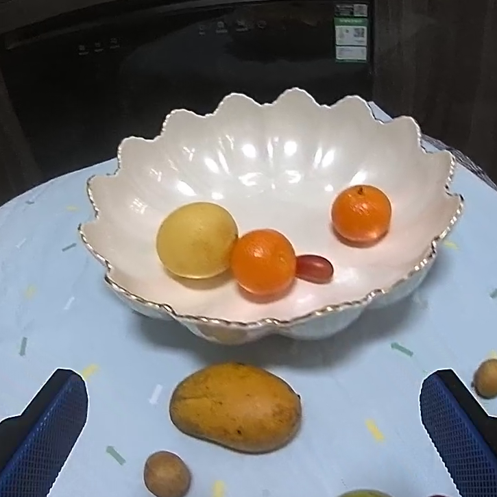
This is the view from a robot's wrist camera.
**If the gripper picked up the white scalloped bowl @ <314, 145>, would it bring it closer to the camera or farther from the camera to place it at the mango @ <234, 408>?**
closer

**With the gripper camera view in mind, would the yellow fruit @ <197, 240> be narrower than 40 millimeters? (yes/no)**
no

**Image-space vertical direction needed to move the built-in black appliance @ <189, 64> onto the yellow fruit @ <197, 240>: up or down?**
down

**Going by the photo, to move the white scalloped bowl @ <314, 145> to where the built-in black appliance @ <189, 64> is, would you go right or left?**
left

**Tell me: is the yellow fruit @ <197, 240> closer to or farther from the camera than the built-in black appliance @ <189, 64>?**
closer

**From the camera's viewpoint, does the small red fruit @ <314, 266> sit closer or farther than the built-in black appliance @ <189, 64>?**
closer

